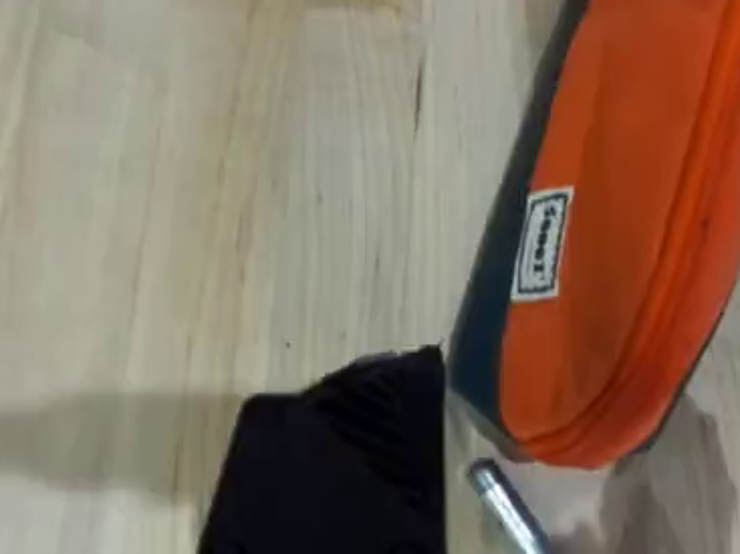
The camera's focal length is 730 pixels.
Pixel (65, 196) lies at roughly 26.3 centimetres from the camera.
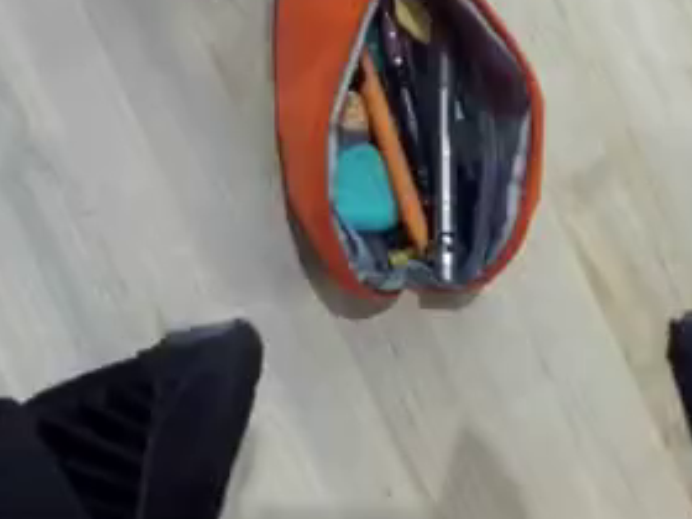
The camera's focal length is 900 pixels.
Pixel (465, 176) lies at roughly 44.7 centimetres from the camera.
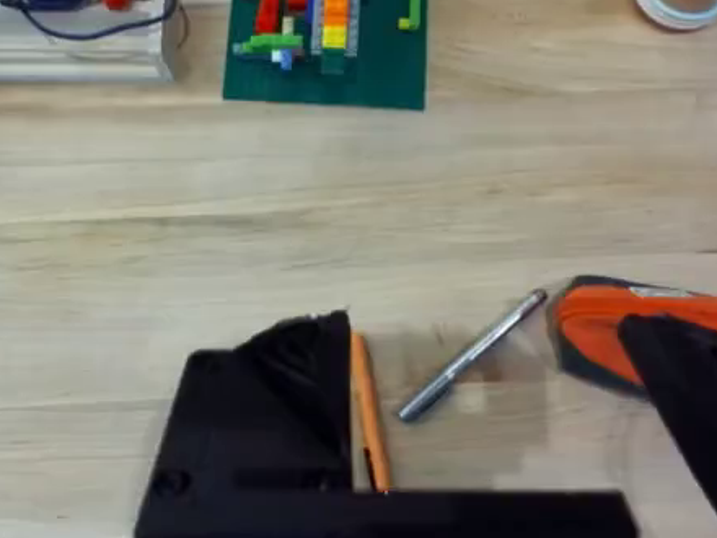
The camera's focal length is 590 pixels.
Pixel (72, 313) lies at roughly 43.5 centimetres from the camera.
